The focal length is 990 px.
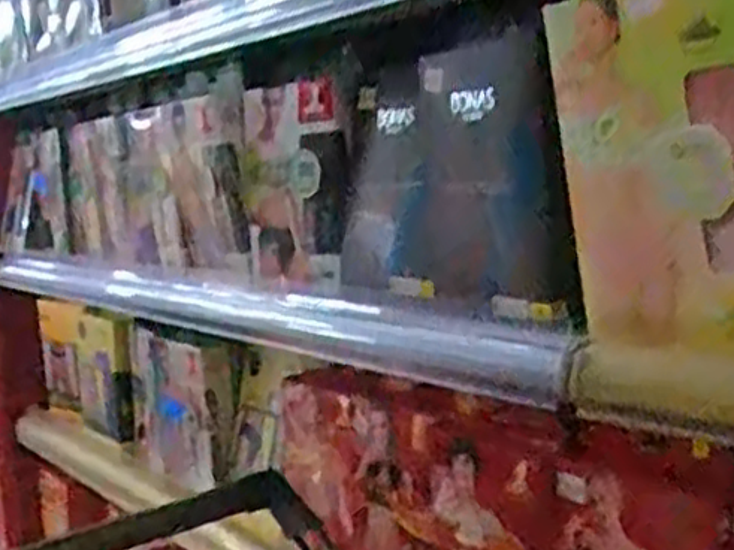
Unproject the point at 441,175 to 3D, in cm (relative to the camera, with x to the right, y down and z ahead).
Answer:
(5.3, -7.1, 70.4)

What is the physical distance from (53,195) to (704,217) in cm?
116.8

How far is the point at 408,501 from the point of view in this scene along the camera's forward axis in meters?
0.80

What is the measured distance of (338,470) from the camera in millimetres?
866

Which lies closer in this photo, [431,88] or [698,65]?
[698,65]

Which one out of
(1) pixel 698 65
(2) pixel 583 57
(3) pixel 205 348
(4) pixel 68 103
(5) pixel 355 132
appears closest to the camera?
(1) pixel 698 65

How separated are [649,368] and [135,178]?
0.80m

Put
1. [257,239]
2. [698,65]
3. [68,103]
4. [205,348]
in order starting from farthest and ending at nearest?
1. [68,103]
2. [205,348]
3. [257,239]
4. [698,65]

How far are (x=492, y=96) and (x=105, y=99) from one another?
0.79 m

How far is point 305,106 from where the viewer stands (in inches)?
33.66

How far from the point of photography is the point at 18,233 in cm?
154.6

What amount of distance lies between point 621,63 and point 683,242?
9.7 centimetres

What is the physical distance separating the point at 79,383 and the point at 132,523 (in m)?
0.68

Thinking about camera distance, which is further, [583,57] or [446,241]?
[446,241]

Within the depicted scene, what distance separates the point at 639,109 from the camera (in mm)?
502

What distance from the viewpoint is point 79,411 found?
1485mm

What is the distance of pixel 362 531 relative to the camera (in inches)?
33.46

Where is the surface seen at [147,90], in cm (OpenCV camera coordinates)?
(-26.4, -22.2, 120.2)

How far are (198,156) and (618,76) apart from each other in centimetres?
54.5

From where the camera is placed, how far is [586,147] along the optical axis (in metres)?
0.54

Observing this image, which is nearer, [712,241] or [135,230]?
[712,241]

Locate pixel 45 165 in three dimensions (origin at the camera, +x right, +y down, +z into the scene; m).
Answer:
(-0.467, -0.160, 1.456)

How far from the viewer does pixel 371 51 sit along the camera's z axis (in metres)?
0.79
